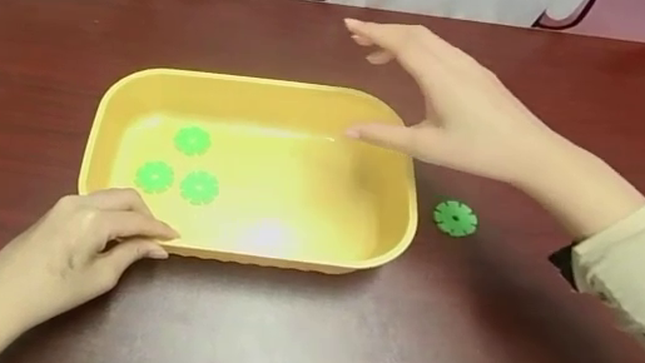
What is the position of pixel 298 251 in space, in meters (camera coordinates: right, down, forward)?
(-0.019, 0.060, 0.474)

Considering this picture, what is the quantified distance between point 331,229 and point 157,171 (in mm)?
152

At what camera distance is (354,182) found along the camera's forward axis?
0.517 m

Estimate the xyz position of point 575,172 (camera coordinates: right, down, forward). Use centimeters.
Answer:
(14.4, -0.9, 38.8)

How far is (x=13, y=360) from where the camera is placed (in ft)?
1.323

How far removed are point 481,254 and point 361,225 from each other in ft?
0.319

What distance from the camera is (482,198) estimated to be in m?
0.544

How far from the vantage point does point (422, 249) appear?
0.510 m

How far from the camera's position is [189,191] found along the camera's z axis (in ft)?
1.584

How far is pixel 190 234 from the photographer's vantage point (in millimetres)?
463

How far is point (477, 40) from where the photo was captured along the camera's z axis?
654mm

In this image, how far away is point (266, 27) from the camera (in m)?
0.600

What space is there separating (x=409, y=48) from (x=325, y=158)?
0.161m

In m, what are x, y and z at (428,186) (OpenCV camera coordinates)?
(0.089, 0.003, 0.549)

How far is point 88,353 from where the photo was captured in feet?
1.359
